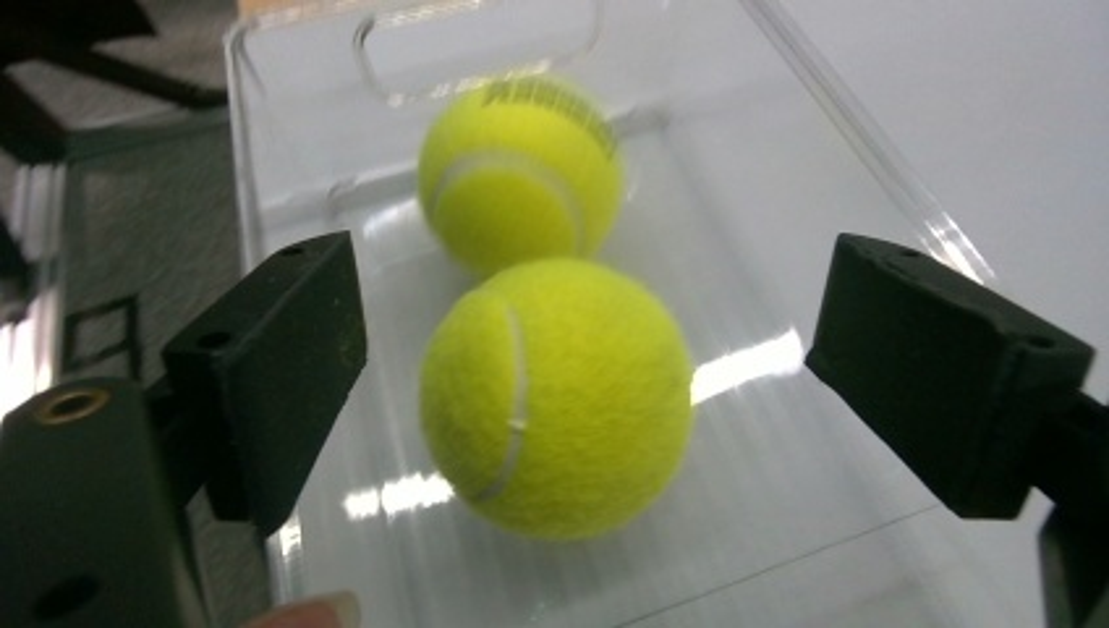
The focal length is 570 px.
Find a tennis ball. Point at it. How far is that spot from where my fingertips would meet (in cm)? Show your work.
Where the fingertips would meet: pixel (579, 289), depth ≈ 10.8 cm
Tennis ball: pixel (521, 171), depth ≈ 16.9 cm
Forward = object depth - fingertip depth = 16.9 - 10.8 = 6.1 cm
Right of the fingertips ≈ -1.4 cm
Down from the fingertips ≈ -3.8 cm
Total distance = sqrt(forward^2 + right^2 + down^2) = sqrt(6.1^2 + (-1.4)^2 + (-3.8)^2) = 7.3 cm
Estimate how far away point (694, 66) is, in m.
0.259
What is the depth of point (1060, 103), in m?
0.253
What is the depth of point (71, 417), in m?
0.061
